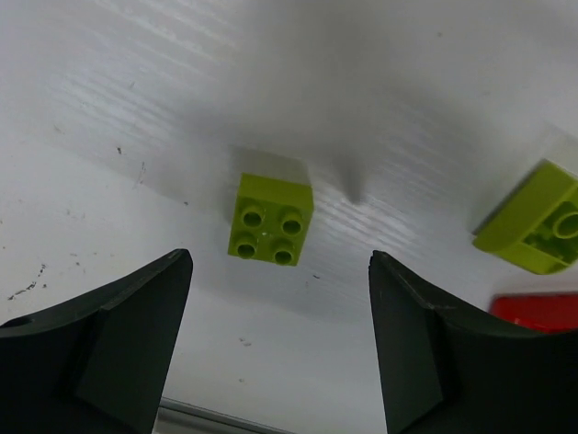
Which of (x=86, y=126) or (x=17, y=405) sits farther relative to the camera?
(x=86, y=126)

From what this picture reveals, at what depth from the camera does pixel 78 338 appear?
0.07m

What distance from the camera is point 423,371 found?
81 millimetres

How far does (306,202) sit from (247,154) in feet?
0.10

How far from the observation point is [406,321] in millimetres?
93

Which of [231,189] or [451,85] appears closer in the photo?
[451,85]

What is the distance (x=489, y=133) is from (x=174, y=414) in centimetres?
27.2

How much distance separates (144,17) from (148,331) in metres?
0.10

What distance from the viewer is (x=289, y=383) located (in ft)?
0.80

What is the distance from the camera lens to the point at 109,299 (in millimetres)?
92

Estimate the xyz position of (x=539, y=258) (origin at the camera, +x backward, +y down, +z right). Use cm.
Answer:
(-15.6, 1.8, 10.9)

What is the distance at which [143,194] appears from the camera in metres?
0.16

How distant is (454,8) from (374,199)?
0.254 ft

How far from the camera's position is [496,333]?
0.213 ft

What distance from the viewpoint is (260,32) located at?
0.13 metres

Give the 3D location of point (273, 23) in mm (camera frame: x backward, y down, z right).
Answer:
(-126, -68, -5)

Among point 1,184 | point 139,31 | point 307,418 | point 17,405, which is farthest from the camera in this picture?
point 307,418

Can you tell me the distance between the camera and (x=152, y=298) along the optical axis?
0.361ft

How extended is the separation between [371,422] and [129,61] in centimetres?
28.2

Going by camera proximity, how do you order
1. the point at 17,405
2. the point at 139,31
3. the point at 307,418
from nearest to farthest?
the point at 17,405
the point at 139,31
the point at 307,418

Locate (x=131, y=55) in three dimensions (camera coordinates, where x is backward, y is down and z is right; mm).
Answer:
(-131, -59, -58)

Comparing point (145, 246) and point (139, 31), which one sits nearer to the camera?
point (139, 31)

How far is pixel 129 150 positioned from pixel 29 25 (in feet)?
0.17
